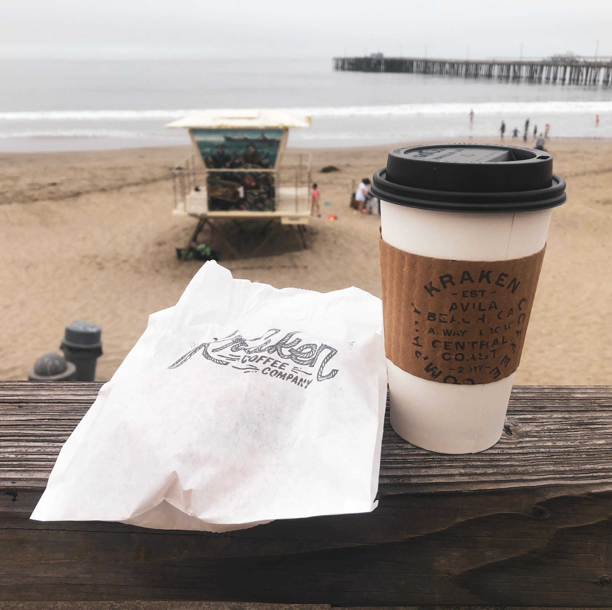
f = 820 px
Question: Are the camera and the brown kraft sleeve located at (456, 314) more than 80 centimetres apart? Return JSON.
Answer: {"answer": false}

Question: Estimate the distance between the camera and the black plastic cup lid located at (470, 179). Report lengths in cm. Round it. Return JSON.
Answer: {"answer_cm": 38}

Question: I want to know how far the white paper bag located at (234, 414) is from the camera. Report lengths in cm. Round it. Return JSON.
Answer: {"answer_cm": 38}

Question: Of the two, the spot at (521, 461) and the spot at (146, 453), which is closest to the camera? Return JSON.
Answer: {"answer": "spot at (146, 453)"}

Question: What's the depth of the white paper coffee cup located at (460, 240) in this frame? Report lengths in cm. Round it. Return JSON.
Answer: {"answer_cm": 40}

